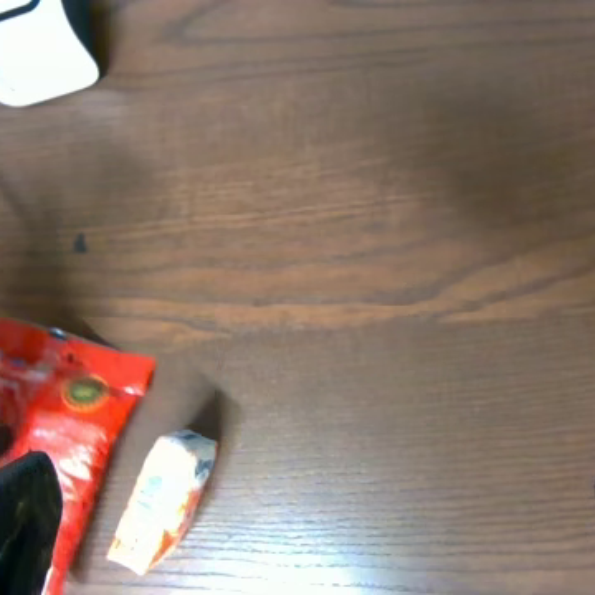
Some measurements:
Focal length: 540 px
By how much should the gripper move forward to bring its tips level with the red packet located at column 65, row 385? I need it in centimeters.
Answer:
about 22.7 centimeters
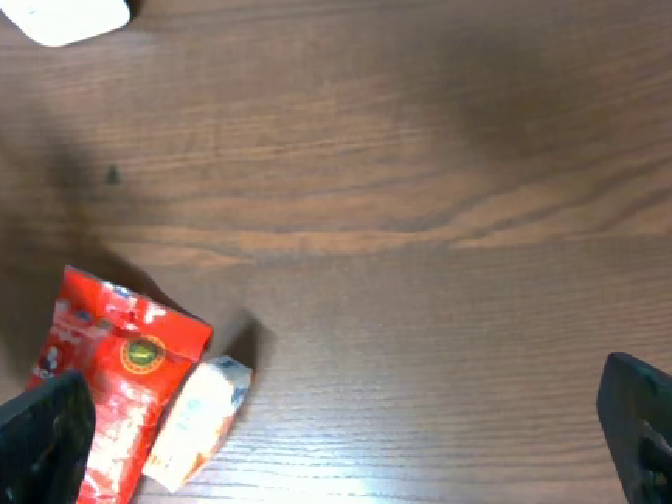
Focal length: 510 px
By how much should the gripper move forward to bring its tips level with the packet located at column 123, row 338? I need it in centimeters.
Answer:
about 20.9 centimeters
